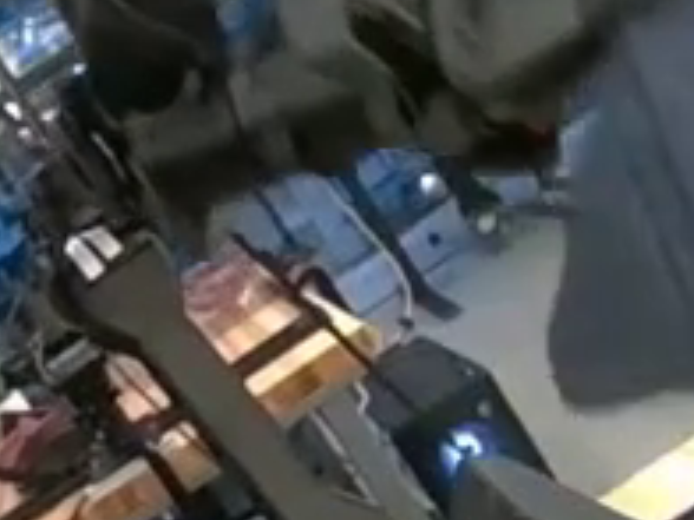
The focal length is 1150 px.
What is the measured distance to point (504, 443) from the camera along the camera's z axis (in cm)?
238.2

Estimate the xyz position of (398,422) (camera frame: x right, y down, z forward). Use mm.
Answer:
(92, 325, 2343)

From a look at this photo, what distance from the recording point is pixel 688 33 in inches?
14.03

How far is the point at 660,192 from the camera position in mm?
361

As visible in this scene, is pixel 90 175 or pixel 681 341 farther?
pixel 90 175

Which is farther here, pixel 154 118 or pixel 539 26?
pixel 154 118

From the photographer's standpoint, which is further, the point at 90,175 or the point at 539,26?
the point at 90,175

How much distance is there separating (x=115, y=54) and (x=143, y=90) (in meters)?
0.018

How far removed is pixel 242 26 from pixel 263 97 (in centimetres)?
3.2

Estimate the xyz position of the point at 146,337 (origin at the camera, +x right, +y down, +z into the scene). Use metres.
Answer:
(-0.125, 0.048, 0.706)

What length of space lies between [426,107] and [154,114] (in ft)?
0.360

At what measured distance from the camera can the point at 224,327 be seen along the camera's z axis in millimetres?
2099

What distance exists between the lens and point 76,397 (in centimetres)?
170.5

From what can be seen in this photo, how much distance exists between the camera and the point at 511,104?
0.387 m

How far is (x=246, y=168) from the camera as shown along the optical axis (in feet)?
1.439

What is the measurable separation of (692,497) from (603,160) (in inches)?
21.40

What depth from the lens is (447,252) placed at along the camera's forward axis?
494.3 centimetres

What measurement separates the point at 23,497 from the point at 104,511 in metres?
0.245

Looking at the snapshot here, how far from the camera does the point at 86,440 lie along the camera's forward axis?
72.50 inches

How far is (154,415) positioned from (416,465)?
2.417 ft

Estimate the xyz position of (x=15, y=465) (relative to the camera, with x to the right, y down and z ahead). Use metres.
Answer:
(-0.560, 0.347, 1.882)
